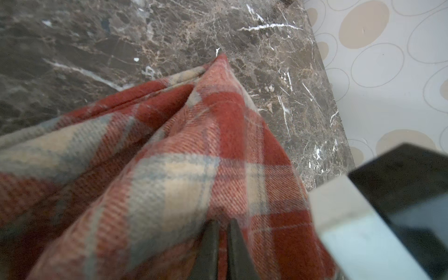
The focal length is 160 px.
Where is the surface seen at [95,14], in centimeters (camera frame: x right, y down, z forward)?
(-10.3, -9.4, 12.6)

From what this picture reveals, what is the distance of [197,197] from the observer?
8.6cm

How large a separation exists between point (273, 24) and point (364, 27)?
1.045 ft

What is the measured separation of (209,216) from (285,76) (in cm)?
29.0

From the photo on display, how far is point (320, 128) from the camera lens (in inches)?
13.74

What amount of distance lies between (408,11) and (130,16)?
0.602 meters

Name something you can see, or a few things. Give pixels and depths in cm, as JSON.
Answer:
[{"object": "plaid skirt", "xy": [184, 149], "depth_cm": 8.7}]

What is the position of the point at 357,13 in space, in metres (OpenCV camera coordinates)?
(0.377, -0.330, 0.436)

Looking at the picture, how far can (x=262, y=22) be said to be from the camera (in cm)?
28.8

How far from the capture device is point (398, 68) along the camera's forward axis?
0.400 meters

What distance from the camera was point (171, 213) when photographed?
0.076 meters

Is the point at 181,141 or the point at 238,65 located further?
the point at 238,65

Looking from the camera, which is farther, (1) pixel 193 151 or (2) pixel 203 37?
(2) pixel 203 37

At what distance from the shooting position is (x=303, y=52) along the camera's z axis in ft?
1.241

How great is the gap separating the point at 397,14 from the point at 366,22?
0.056 metres

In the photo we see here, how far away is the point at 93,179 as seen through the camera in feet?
0.293

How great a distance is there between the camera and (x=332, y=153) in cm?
35.9
